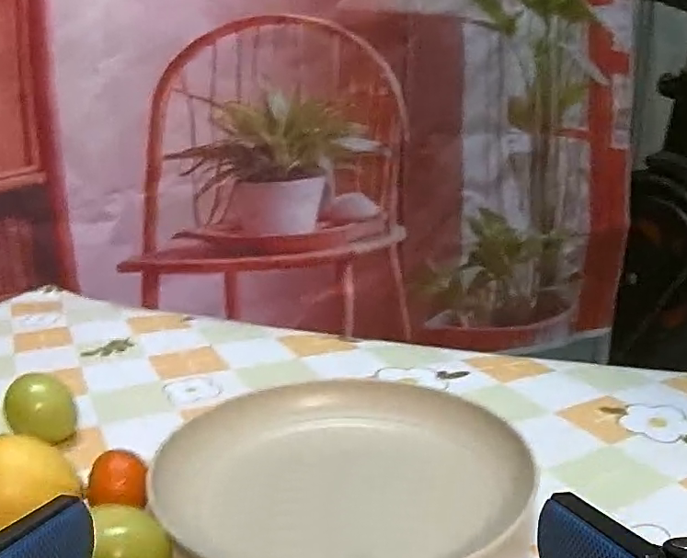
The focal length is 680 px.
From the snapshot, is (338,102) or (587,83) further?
(587,83)

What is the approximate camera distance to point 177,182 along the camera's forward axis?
0.97m

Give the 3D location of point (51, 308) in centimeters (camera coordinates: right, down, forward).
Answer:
(-30.5, 2.7, 67.3)

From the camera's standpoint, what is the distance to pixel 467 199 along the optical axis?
1.17 m

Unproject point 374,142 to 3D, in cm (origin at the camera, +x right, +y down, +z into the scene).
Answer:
(5.0, -21.5, 107.4)

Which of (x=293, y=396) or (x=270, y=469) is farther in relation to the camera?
(x=293, y=396)

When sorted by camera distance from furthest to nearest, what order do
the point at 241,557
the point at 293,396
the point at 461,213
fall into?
1. the point at 461,213
2. the point at 293,396
3. the point at 241,557

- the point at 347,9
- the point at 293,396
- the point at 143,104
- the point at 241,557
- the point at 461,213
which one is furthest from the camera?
the point at 461,213

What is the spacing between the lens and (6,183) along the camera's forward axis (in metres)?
0.86

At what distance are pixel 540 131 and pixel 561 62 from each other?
0.14 m

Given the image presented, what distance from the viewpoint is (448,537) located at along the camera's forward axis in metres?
0.31

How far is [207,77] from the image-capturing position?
37.25 inches

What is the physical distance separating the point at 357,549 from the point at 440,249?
2.953 ft

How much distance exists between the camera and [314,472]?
36.4 centimetres

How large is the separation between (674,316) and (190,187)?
3.261 ft

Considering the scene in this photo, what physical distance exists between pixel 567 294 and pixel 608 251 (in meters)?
0.13

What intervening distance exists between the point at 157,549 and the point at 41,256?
747 mm

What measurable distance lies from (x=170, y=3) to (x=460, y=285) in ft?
2.22

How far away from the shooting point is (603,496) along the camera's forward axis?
339mm

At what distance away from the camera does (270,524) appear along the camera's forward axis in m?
0.32

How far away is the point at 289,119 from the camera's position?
1.01 m

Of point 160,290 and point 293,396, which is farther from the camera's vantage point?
point 160,290

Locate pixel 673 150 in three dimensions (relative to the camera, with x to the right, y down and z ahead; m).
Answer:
(0.682, -0.277, 1.292)
